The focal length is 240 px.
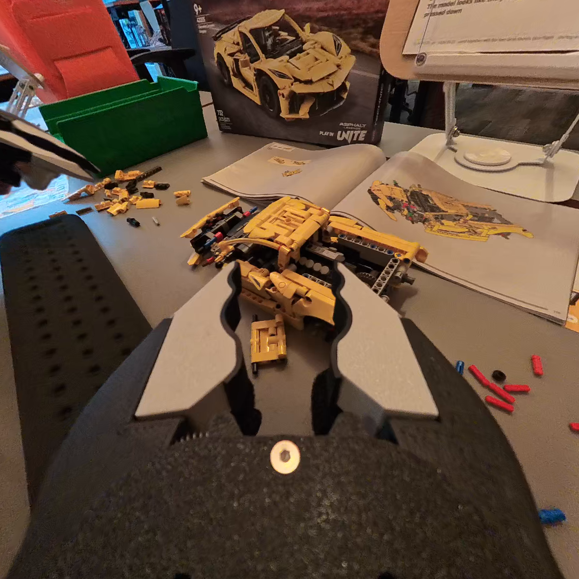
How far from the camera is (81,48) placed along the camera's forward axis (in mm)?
750

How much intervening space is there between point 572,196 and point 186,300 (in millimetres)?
493

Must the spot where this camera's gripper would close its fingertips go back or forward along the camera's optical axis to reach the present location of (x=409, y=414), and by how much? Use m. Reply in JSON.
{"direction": "back", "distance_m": 0.091}

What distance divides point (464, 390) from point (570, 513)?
0.160 meters

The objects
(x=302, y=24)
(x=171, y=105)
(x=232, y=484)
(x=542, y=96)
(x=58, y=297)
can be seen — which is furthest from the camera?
(x=542, y=96)

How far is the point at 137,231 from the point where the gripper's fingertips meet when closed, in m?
0.316

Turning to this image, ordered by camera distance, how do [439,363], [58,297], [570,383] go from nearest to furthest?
[439,363], [570,383], [58,297]

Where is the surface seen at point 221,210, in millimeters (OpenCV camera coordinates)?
(-88, -103, 317)

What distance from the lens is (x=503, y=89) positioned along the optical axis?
99.28 inches

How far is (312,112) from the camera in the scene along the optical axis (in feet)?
1.500

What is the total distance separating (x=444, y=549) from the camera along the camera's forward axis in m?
0.039

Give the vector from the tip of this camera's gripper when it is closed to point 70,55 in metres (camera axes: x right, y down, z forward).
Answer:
(-0.666, -0.697, 0.588)

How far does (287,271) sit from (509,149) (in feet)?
1.484

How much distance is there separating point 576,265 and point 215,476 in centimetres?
36.2

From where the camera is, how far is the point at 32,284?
0.265 metres

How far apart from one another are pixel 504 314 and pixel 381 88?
390 mm

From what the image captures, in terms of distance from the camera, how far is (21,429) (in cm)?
16.7

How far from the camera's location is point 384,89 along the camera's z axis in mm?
405

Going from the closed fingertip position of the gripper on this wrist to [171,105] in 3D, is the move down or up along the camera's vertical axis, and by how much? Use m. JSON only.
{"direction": "up", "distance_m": 0.366}

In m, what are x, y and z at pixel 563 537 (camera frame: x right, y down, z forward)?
(0.146, 0.132, 0.129)

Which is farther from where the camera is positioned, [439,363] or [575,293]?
[575,293]

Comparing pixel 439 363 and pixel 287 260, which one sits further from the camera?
pixel 287 260

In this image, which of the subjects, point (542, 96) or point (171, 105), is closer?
point (171, 105)

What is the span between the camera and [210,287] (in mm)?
109

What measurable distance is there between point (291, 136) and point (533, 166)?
41.3 cm

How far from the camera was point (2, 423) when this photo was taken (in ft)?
0.648

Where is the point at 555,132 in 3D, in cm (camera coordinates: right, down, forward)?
(201.0, -118.7, 183.7)
